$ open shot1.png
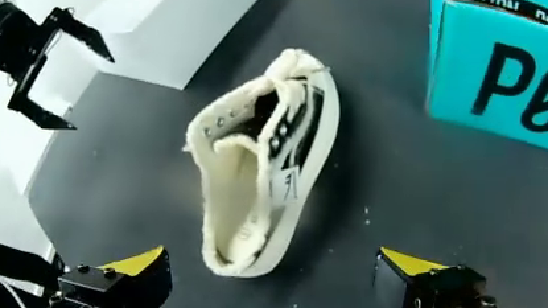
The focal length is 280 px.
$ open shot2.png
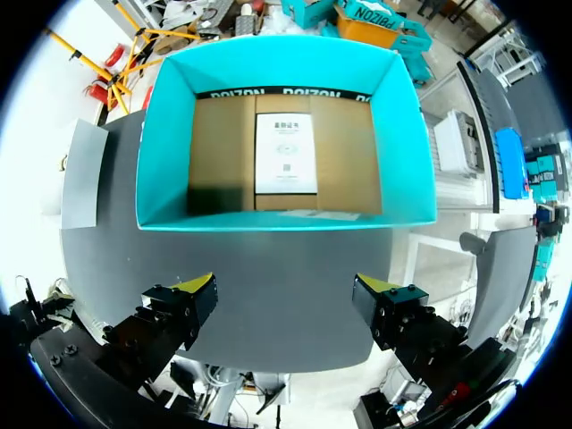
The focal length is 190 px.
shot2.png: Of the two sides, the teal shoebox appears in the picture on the left.
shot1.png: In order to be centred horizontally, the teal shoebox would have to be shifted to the left.
